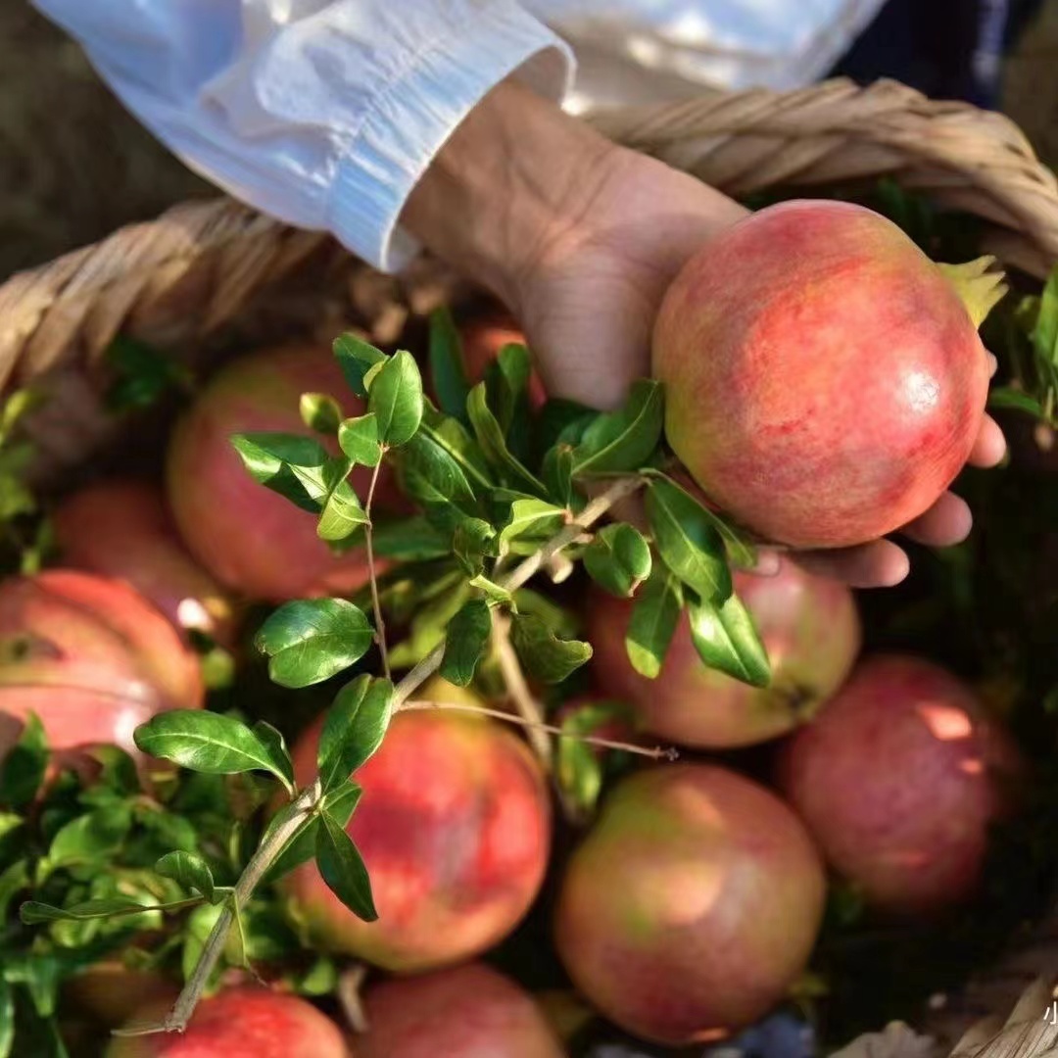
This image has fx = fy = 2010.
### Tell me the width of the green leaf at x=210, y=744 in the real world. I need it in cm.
Around 1.6 centimetres

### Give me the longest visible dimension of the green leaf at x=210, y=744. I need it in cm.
Around 4.2 centimetres

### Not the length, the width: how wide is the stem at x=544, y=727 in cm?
Around 0.2 centimetres

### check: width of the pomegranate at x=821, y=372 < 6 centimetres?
No

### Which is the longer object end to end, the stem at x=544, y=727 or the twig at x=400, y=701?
The twig

